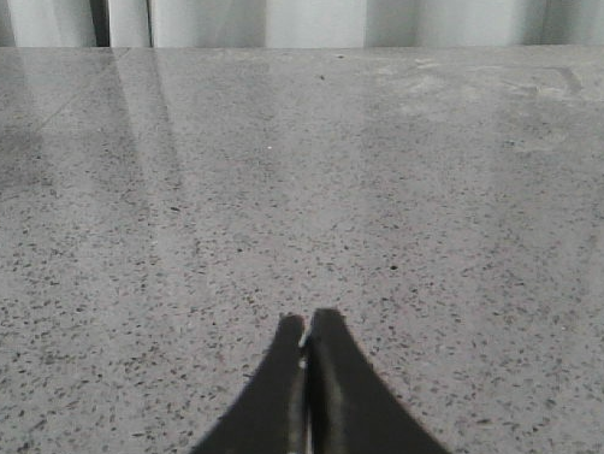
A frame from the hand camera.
Operator: By how much does the camera's distance to the spot at (330, 142) exceed its distance to the spot at (218, 237)? (Unit: cm)
Robot: Around 10.9 cm, I think.
Operator: By how much does the camera's distance to the spot at (250, 64) exceed its distance to the spot at (226, 170)? (Unit: cm)
Robot: Around 21.6 cm, I think.
Operator: By how much does the camera's distance to the spot at (215, 7) exceed its distance to the spot at (582, 387)? (Unit: cm)
Robot: Around 41.2 cm, I think.
Operator: Estimate, in the real 3D scene, the distance from the spot at (226, 170) to the spot at (582, 387). (Unit: cm)
Robot: Straight line: 23.5 cm.
